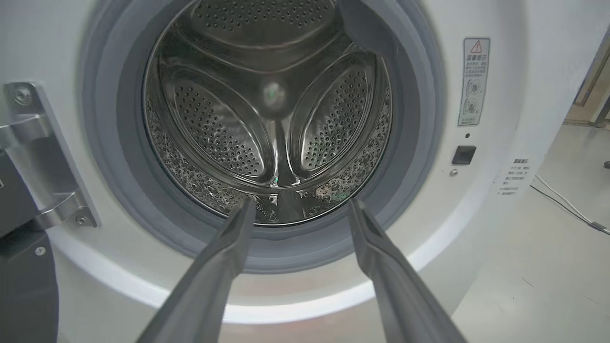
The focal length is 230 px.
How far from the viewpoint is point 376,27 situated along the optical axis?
0.188m

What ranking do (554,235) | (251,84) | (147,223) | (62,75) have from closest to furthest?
(62,75) < (147,223) < (251,84) < (554,235)

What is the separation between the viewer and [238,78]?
0.496 m

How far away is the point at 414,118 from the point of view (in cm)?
22.2

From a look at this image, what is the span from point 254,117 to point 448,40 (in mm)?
426

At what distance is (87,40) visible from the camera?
0.157 metres

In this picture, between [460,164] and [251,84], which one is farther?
[251,84]

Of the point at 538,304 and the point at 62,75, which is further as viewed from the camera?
the point at 538,304

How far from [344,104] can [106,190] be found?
454 millimetres

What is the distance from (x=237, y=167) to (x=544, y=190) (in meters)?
1.567

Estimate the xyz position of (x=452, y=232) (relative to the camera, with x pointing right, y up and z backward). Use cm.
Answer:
(17.9, -5.7, -28.1)

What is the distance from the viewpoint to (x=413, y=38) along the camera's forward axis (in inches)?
6.98

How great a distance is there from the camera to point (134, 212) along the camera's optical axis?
0.226 meters

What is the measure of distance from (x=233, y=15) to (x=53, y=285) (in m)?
0.503

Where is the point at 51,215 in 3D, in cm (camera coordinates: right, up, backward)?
(-21.3, -2.4, -18.4)

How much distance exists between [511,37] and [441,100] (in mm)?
71

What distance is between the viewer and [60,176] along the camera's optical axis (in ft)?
0.639

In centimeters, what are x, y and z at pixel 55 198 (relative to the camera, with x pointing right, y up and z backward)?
(-22.1, -1.1, -19.5)

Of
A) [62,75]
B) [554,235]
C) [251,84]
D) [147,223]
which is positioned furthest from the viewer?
[554,235]

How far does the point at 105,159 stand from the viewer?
0.199 metres

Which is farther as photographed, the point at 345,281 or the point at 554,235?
the point at 554,235

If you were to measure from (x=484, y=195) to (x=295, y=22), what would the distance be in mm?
438

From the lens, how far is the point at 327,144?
1.873ft
